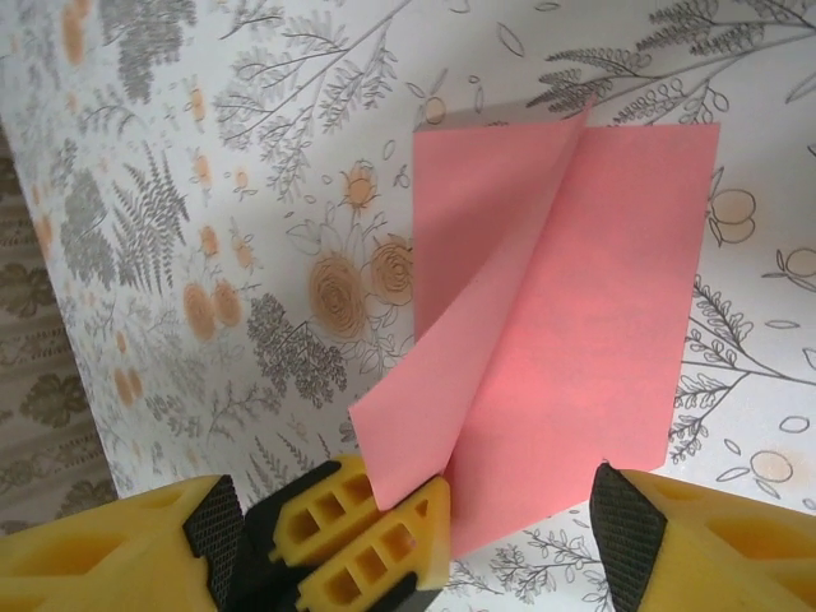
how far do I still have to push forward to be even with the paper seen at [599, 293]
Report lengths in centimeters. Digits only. 6.9
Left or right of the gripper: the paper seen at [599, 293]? right
